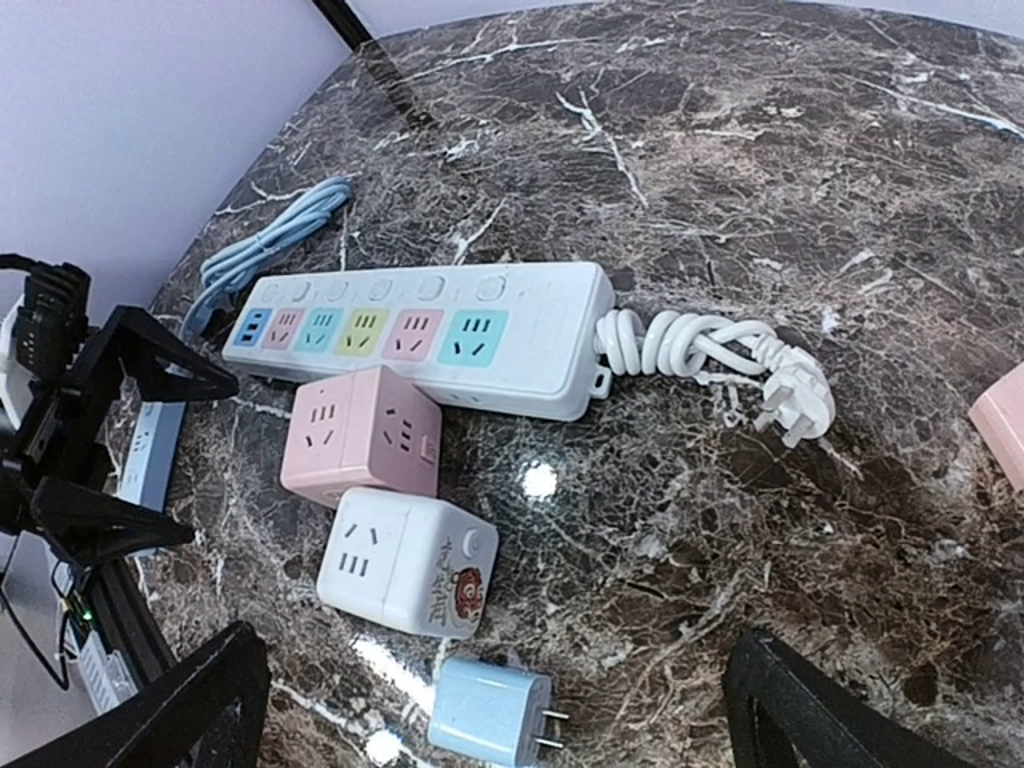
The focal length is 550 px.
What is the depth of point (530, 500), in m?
0.262
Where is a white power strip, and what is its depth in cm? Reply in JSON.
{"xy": [488, 336], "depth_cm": 27.9}
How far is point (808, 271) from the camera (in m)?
0.246
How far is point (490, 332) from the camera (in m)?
0.280
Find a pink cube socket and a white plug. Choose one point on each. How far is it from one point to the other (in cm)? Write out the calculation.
Pink cube socket: pixel (364, 428), depth: about 24.9 cm
White plug: pixel (407, 567), depth: about 20.7 cm
Offset across the image: about 5.8 cm
Depth offset = 24.9 - 20.7 = 4.2 cm
Total distance = sqrt(offset across the image^2 + depth offset^2) = sqrt(5.8^2 + 4.2^2) = 7.2 cm
